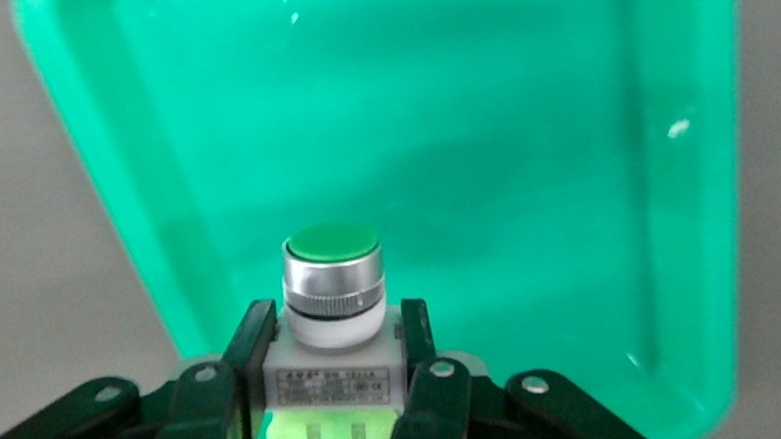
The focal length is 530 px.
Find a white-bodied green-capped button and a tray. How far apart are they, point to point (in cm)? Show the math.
White-bodied green-capped button: pixel (332, 277), depth ≈ 13.5 cm
Tray: pixel (479, 22), depth ≈ 22.8 cm
Gap in the image plane ≈ 10.3 cm
Depth gap = 22.8 - 13.5 = 9.3 cm
Distance = sqrt(gap in the image plane^2 + depth gap^2) = sqrt(10.3^2 + 9.3^2) = 13.9 cm
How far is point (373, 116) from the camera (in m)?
0.240
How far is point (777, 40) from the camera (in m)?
0.242
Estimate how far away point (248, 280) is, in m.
0.265
